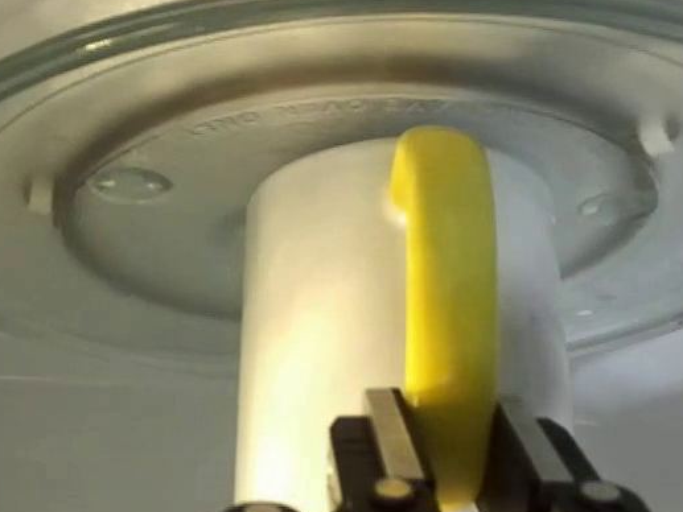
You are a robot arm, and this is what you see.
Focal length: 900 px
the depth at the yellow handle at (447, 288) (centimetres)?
16.2 centimetres
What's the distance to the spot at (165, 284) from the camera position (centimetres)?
30.3 centimetres
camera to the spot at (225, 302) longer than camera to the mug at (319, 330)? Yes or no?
yes
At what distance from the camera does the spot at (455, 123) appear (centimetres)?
21.4 centimetres
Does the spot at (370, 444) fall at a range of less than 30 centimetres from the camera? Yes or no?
yes
